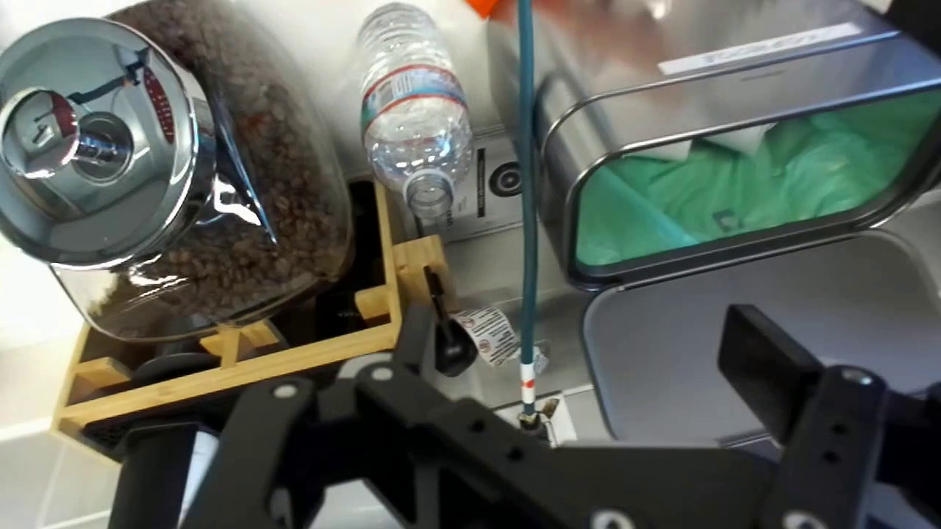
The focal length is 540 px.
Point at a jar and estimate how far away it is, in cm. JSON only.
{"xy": [174, 199], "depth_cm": 27.1}
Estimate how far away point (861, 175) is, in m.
0.36
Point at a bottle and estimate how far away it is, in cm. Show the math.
Pixel: (416, 122)
Edge pixels: (362, 121), (465, 102)
Size in pixels = √((465 − 362)² + (121 − 102)²) = 105 px
Physical size ≈ 6.7 cm
Depth = focal length × physical size / size in pixels = 540 × 6.7 / 105 = 34.5 cm
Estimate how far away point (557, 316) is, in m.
0.55
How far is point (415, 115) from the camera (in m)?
0.33
